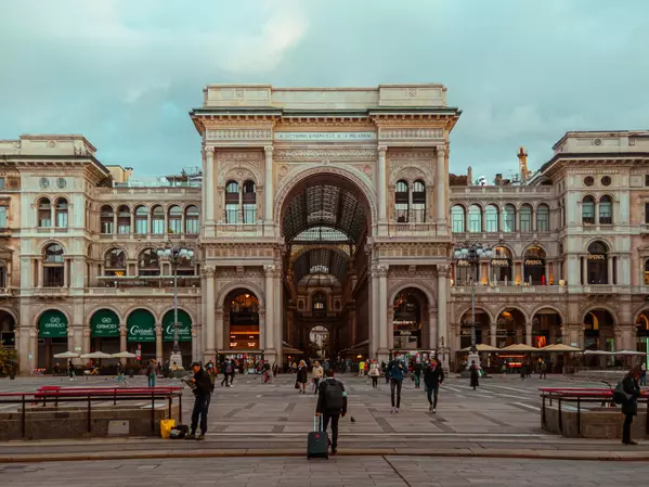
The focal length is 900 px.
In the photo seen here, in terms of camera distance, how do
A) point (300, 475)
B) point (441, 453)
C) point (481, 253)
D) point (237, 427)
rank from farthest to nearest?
point (481, 253) → point (237, 427) → point (441, 453) → point (300, 475)

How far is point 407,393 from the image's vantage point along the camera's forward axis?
48.8 m

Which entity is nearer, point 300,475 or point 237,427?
point 300,475

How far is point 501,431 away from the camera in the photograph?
26137mm

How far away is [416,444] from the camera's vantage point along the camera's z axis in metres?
23.0

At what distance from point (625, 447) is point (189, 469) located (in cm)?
1079

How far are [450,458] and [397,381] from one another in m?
12.9

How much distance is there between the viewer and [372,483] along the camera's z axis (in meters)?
17.0

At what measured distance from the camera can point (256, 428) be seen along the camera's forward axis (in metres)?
27.1

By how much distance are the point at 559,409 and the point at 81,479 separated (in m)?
13.2

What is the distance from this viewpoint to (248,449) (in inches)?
855

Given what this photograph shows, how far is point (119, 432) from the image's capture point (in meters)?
24.7

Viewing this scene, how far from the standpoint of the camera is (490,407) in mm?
36152

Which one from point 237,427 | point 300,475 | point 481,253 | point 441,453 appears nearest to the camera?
point 300,475

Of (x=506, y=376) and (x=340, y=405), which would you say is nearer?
(x=340, y=405)

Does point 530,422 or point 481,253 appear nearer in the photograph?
point 530,422

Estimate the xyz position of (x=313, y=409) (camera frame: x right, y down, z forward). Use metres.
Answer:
(-0.43, 6.57, 35.78)

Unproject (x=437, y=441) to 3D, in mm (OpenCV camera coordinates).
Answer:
(2922, 5142, 23420)

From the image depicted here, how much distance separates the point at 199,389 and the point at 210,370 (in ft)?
75.6

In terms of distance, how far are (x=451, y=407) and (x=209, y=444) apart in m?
15.7

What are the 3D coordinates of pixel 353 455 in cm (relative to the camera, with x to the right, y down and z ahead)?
(69, 496, 2120)

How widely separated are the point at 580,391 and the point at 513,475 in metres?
8.86

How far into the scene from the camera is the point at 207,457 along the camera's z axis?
68.9ft
